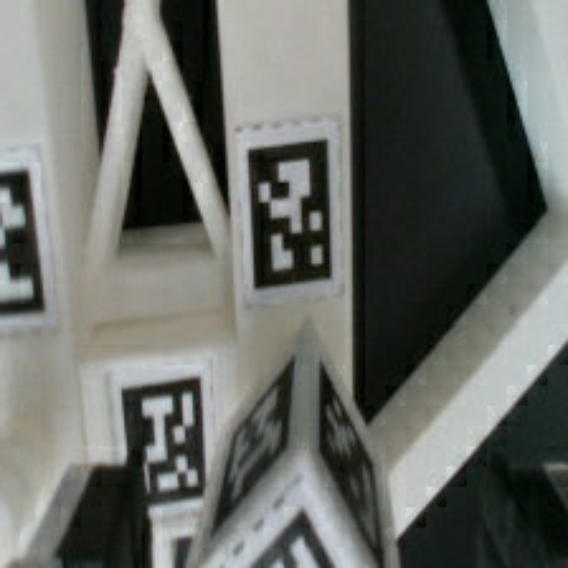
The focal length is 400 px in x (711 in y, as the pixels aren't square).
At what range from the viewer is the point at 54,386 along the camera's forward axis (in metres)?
0.108

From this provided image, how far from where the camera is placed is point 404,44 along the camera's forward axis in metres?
0.198

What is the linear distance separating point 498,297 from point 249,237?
160 millimetres

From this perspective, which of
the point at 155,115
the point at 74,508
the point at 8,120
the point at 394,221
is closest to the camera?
the point at 74,508

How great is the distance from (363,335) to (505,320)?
7.0 cm

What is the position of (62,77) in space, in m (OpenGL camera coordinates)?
(-0.060, 0.030, -0.107)

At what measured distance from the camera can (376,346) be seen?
224 millimetres

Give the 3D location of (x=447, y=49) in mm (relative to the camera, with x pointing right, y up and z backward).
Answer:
(79, 64, -200)

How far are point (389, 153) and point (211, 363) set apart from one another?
0.426ft

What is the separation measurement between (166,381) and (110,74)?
0.104 metres

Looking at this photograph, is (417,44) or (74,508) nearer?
(74,508)

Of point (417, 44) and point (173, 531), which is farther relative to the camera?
point (417, 44)

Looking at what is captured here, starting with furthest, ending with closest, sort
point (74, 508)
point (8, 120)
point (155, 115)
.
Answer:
point (155, 115) → point (8, 120) → point (74, 508)

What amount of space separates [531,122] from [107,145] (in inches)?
7.77

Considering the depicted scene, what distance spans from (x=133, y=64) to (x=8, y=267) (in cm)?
4.3

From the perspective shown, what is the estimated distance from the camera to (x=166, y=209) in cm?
19.9

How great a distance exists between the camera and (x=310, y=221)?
0.108m

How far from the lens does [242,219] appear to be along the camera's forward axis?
0.106 m

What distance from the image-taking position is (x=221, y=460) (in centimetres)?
10.0

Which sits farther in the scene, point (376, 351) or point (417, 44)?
point (376, 351)

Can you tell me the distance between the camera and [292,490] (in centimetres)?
7.3

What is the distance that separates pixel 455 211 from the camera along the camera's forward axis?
0.214 m

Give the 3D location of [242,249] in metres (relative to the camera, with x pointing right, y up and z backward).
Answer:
(-0.012, 0.004, -0.107)
